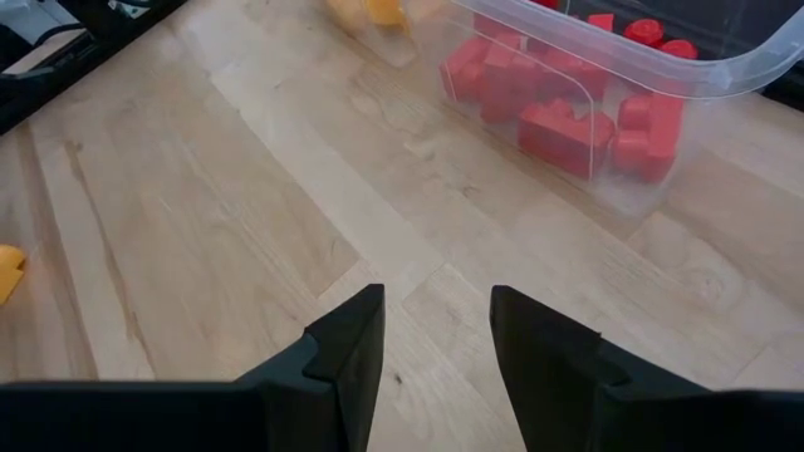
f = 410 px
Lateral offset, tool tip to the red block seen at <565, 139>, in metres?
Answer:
right by 0.100
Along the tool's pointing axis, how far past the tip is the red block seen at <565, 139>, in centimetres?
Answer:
18.5
